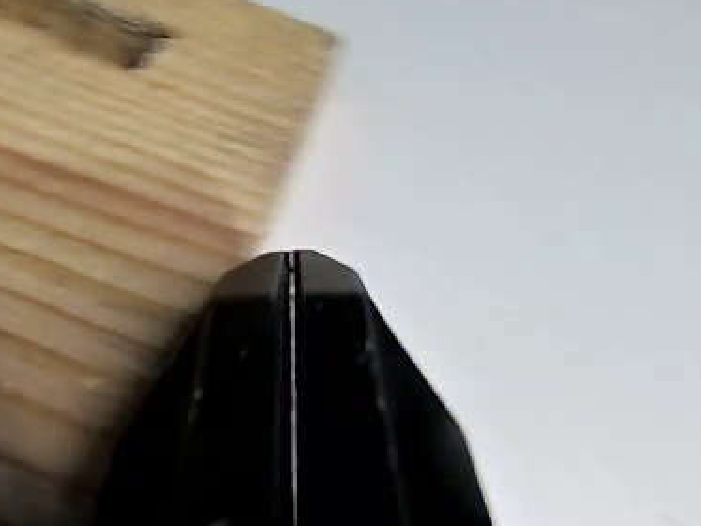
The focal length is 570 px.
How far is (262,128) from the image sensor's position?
0.360ft

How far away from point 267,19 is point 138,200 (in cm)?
5.1

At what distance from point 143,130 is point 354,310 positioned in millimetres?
55

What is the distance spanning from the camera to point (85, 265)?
0.303 feet

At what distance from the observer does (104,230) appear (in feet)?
0.31

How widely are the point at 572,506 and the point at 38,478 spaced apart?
8.9 centimetres

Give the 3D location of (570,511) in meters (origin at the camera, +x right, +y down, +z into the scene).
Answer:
(0.039, 0.044, 0.108)

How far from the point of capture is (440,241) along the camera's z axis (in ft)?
0.42

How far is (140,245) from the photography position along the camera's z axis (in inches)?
3.77

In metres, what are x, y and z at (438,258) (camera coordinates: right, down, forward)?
(0.019, -0.001, 0.126)

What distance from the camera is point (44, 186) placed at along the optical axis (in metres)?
0.10

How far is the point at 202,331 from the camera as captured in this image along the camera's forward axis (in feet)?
0.27

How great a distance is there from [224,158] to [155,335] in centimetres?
3.6

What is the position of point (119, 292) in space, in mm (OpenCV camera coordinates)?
(-38, 5, 92)

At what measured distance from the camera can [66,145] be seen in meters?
0.10

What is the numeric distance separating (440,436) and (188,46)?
9.0 centimetres

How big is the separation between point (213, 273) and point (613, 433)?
83mm

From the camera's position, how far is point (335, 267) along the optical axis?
0.322 feet

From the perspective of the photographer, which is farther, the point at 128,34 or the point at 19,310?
the point at 128,34

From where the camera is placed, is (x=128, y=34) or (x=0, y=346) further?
(x=128, y=34)

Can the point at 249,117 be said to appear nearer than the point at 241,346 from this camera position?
No
